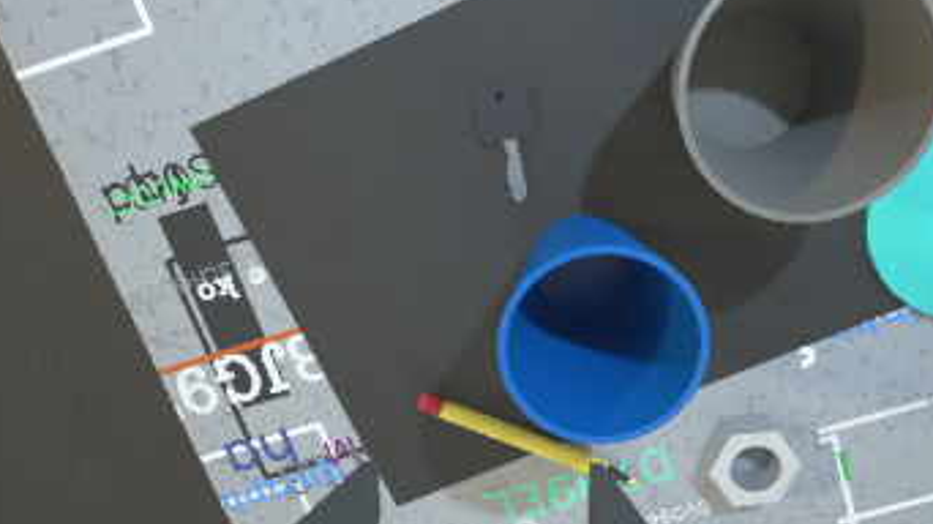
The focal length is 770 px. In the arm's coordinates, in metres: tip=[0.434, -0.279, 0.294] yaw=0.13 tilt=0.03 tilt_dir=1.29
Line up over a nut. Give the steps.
Nut: pixel (759, 476)
Spot straight below the gripper: (508, 239)
Error right in the image: about 0.124 m
Error up in the image: about -0.120 m
Image right, in the arm's axes = (cos(yaw), sin(yaw)) = (cos(0.13), sin(0.13)) = (0.992, 0.130)
Image up, in the arm's axes = (-sin(yaw), cos(yaw)) = (-0.130, 0.992)
Move = error right * image right + error up * image up = 0.124 * (0.992, 0.130) + (-0.120) * (-0.130, 0.992) = (0.139, -0.103) m
Goal = tip + move = (0.434, -0.279) + (0.139, -0.103) = (0.573, -0.382) m
Distance to move = sqrt(0.139^2 + (-0.103)^2) = 0.173 m
Lined up before moving (within 0.02 m)? 0.173 >= 0.02, so no
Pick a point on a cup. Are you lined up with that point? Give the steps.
Cup: pixel (601, 334)
Spot straight below the gripper: (508, 239)
Error right in the image: about 0.041 m
Error up in the image: about -0.038 m
Image right, in the arm's axes = (cos(yaw), sin(yaw)) = (cos(0.13), sin(0.13)) = (0.992, 0.130)
Image up, in the arm's axes = (-sin(yaw), cos(yaw)) = (-0.130, 0.992)
Move = error right * image right + error up * image up = 0.041 * (0.992, 0.130) + (-0.038) * (-0.130, 0.992) = (0.046, -0.032) m
Goal = tip + move = (0.434, -0.279) + (0.046, -0.032) = (0.480, -0.311) m
Distance to move = sqrt(0.046^2 + (-0.032)^2) = 0.056 m
Lined up (within 0.02 m)? 0.056 >= 0.02, so no
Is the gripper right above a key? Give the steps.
Key: pixel (506, 126)
Spot straight below the gripper: (508, 239)
Error right in the image: about 0.000 m
Error up in the image: about 0.051 m
Image right, in the arm's axes = (cos(yaw), sin(yaw)) = (cos(0.13), sin(0.13)) = (0.992, 0.130)
Image up, in the arm's axes = (-sin(yaw), cos(yaw)) = (-0.130, 0.992)
Move = error right * image right + error up * image up = 0.000 * (0.992, 0.130) + 0.051 * (-0.130, 0.992) = (-0.007, 0.051) m
Goal = tip + move = (0.434, -0.279) + (-0.007, 0.051) = (0.427, -0.228) m
Distance to move = sqrt((-0.007)^2 + 0.051^2) = 0.051 m
Lined up (within 0.02 m)? 0.051 >= 0.02, so no
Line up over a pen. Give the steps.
Pen: pixel (514, 435)
Spot straight below the gripper: (508, 239)
Error right in the image: about 0.002 m
Error up in the image: about -0.096 m
Image right, in the arm's axes = (cos(yaw), sin(yaw)) = (cos(0.13), sin(0.13)) = (0.992, 0.130)
Image up, in the arm's axes = (-sin(yaw), cos(yaw)) = (-0.130, 0.992)
Move = error right * image right + error up * image up = 0.002 * (0.992, 0.130) + (-0.096) * (-0.130, 0.992) = (0.014, -0.095) m
Goal = tip + move = (0.434, -0.279) + (0.014, -0.095) = (0.448, -0.374) m
Distance to move = sqrt(0.014^2 + (-0.095)^2) = 0.096 m
Lined up before moving (within 0.02 m)? 0.096 >= 0.02, so no
